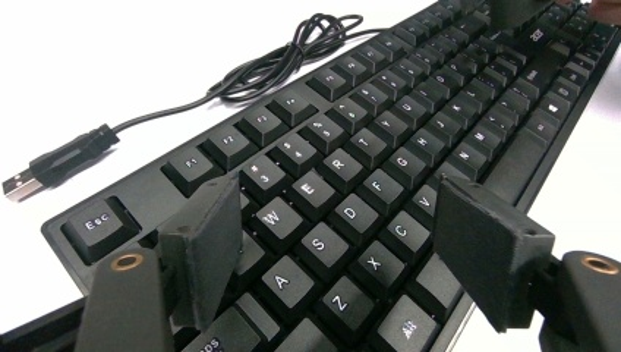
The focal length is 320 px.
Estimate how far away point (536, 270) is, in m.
0.07
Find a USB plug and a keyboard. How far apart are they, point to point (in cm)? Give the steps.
USB plug: at (22, 184), depth ≈ 12.9 cm
Keyboard: at (381, 147), depth ≈ 14.7 cm
Offset in the image plane ≈ 15.2 cm
Depth offset = 14.7 - 12.9 = 1.8 cm
Straight-line distance = sqrt(offset in the image plane^2 + depth offset^2) = sqrt(15.2^2 + 1.8^2) = 15.3 cm
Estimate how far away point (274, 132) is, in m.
0.14
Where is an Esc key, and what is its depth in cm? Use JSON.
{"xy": [98, 226], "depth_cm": 10.7}
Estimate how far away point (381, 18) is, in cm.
25.6
